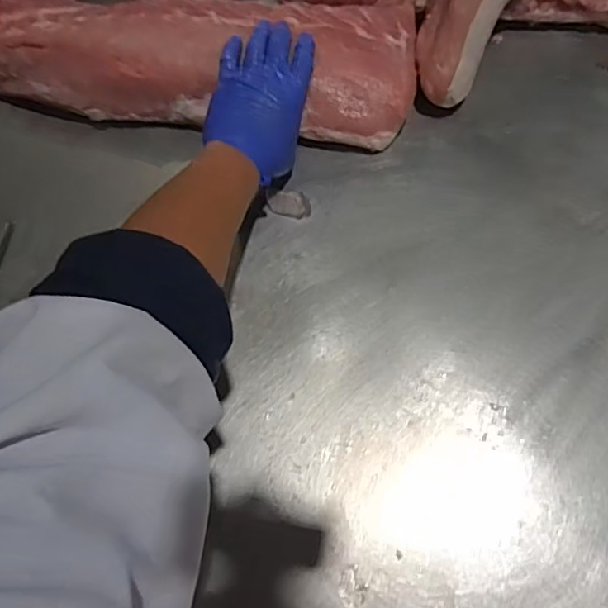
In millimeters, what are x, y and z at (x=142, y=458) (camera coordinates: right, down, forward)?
(-72, 69, 250)

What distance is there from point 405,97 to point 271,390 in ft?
1.049

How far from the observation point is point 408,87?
0.563m

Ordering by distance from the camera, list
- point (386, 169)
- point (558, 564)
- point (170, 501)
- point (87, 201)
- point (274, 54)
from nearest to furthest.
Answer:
point (170, 501), point (558, 564), point (274, 54), point (386, 169), point (87, 201)

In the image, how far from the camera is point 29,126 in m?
0.640

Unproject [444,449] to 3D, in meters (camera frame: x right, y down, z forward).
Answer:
(0.125, 0.129, 0.486)

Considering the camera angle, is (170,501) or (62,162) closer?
(170,501)

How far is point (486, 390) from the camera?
49.9 cm

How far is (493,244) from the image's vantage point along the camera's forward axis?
1.766ft

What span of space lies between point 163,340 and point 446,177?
385mm

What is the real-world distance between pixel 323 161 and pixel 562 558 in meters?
0.431

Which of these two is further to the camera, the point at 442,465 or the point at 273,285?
the point at 273,285

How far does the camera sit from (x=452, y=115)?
596 millimetres

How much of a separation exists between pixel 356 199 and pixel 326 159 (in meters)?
0.056

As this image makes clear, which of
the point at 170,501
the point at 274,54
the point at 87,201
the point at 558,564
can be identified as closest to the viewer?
the point at 170,501

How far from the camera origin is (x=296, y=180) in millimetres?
581

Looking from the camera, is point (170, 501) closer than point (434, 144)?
Yes

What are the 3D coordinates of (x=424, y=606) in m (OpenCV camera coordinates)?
(0.098, 0.247, 0.447)

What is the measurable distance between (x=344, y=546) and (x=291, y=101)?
40.4 cm

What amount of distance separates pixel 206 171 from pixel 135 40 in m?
0.233

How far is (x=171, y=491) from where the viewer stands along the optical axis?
259 millimetres

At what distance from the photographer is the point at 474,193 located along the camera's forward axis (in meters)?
0.557

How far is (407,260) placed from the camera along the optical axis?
21.62 inches
